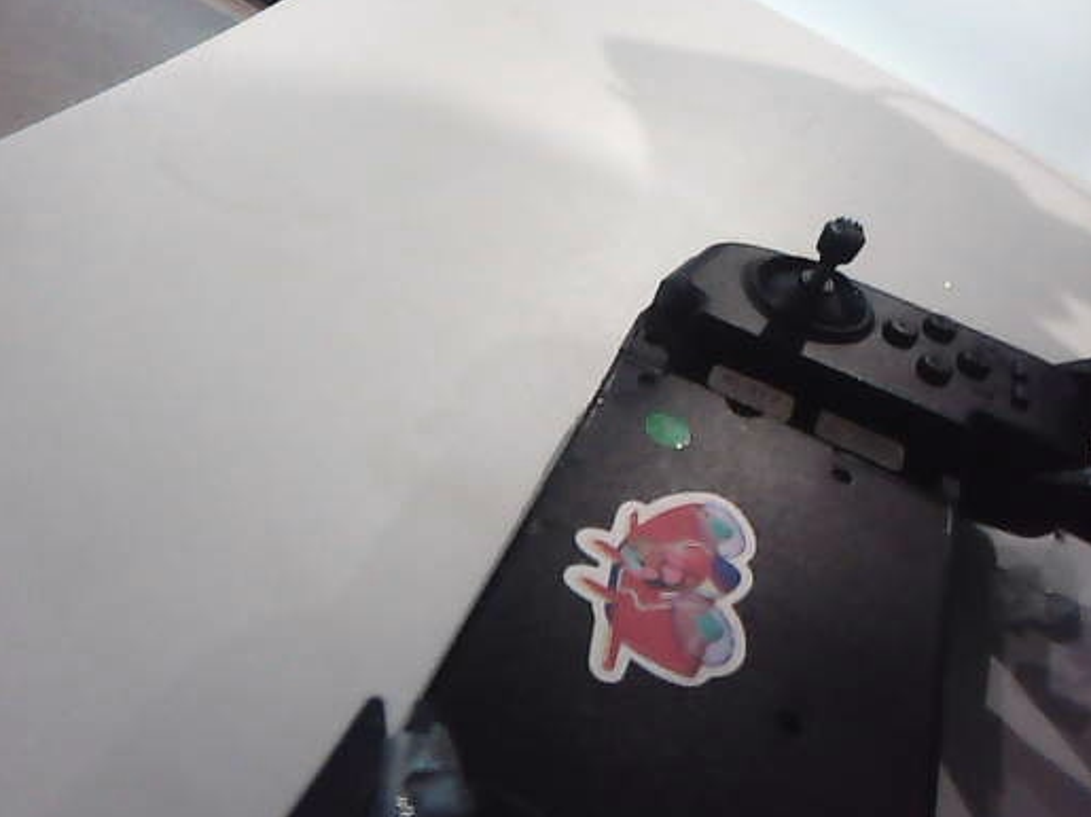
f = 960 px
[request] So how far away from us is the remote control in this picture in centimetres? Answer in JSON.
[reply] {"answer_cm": 16.5}
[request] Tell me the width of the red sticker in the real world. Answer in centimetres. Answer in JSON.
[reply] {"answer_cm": 3.6}
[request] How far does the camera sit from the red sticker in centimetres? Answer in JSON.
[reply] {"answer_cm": 17.8}
